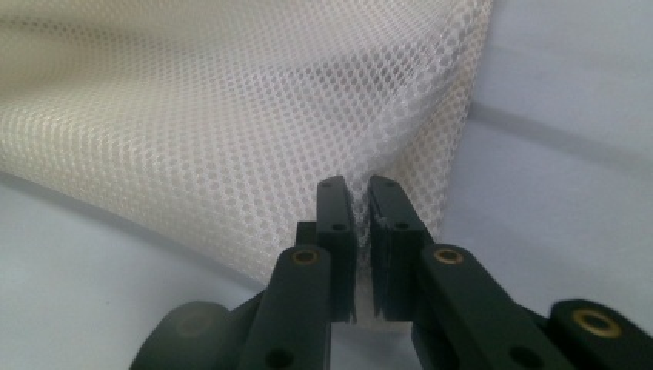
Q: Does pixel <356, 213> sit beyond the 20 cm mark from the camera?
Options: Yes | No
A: No
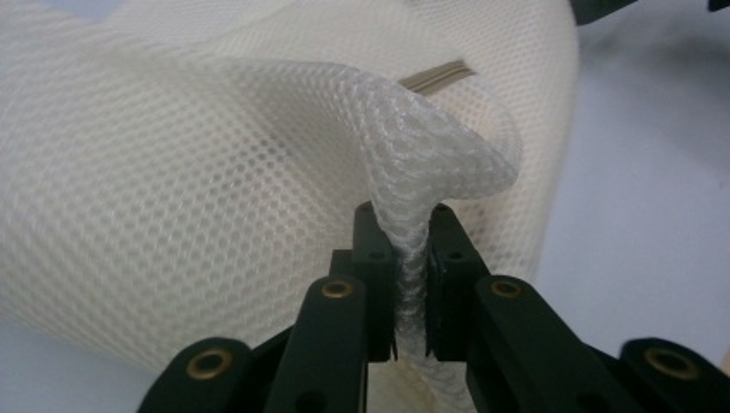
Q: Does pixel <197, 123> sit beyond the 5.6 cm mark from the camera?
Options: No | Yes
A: Yes
